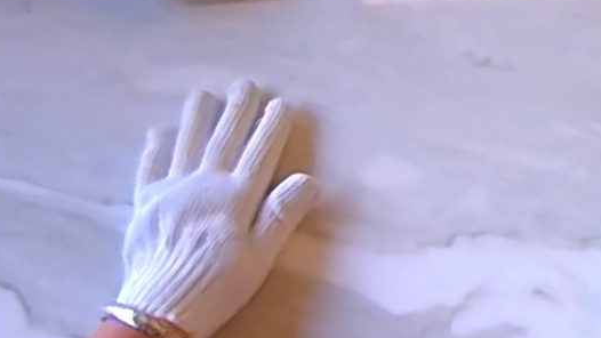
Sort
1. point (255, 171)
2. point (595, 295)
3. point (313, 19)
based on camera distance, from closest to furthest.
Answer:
point (595, 295) < point (255, 171) < point (313, 19)

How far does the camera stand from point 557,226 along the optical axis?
47.1 cm

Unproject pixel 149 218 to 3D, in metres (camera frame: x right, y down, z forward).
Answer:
(-0.091, 0.032, 0.496)

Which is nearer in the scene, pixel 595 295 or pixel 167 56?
pixel 595 295

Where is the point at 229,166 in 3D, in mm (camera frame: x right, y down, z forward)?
(-44, -2, 516)

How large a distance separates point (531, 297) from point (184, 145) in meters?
0.260

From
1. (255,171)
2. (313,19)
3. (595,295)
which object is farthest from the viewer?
(313,19)

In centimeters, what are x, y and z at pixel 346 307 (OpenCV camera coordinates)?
(3.2, 9.1, 48.5)

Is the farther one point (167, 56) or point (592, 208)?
point (167, 56)

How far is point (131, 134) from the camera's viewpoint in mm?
556

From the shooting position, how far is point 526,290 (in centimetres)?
46.1

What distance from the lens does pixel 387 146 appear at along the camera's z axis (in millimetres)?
518

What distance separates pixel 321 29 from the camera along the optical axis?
1.899 feet

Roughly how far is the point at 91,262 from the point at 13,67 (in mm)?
171

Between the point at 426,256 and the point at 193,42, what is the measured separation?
9.74 inches

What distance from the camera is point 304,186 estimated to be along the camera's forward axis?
0.496m

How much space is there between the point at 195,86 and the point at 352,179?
137 millimetres

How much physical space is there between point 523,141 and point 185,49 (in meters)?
0.265

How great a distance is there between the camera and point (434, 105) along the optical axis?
0.523 metres

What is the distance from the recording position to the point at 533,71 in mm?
508

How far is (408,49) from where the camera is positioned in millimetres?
550

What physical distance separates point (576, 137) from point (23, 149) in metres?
0.400
